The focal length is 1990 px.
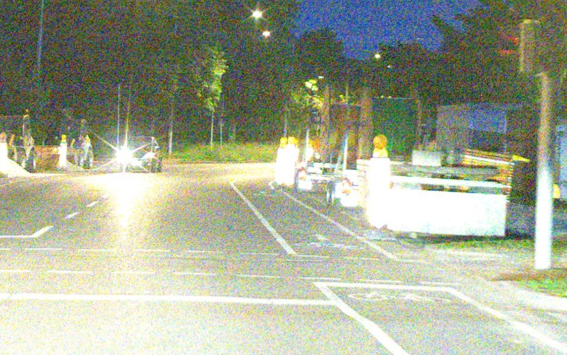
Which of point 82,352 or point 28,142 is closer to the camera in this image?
point 82,352

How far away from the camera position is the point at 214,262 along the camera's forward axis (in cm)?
2165

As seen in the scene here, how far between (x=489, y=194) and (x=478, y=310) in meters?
15.8

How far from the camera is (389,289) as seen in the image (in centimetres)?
1917

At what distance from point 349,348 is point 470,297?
206 inches

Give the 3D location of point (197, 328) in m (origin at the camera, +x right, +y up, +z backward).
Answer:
(-0.64, -1.11, -14.73)

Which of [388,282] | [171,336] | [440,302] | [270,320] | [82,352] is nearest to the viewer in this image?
[82,352]

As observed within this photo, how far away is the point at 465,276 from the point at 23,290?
5526 mm

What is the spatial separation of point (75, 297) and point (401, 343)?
3841mm

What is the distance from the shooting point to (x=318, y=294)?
18.2 m

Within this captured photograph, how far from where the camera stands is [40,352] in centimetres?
1312

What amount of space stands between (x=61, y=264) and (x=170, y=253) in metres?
2.48

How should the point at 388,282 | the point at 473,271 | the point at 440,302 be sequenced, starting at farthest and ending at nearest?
the point at 473,271
the point at 388,282
the point at 440,302

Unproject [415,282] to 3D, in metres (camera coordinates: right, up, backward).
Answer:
(1.35, -1.06, -20.41)

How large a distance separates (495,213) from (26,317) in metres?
18.5

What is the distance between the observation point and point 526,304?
719 inches

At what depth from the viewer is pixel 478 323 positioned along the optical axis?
16.1m

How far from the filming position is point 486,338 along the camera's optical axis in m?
14.9

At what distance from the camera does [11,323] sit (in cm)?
1483

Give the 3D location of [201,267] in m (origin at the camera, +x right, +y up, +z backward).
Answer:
(-0.86, -0.93, -20.76)

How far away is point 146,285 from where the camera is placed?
18836 mm

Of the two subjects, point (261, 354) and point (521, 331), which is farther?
point (521, 331)

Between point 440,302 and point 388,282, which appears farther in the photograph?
point 388,282
